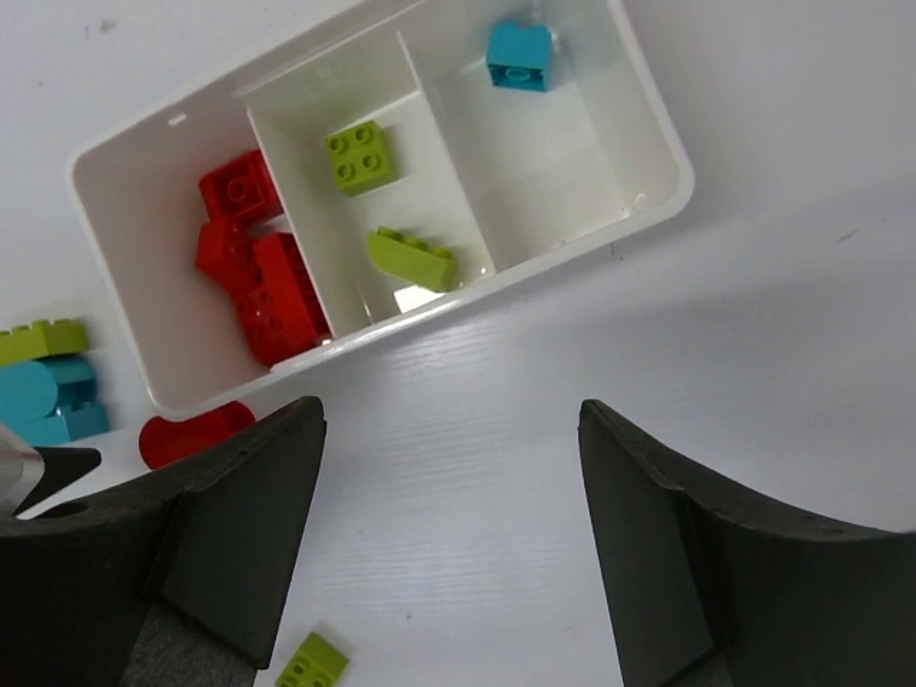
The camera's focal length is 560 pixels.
Can you measure the lime green lego at (364, 168) to the white three-compartment tray at (520, 179)?
Answer:
3 in
From where this photo was taken, how far away is the white three-compartment tray at (520, 179)?
Answer:
13 in
Is the width of the lime green lego at (364, 168) above 0.5 in?
Answer:
Yes
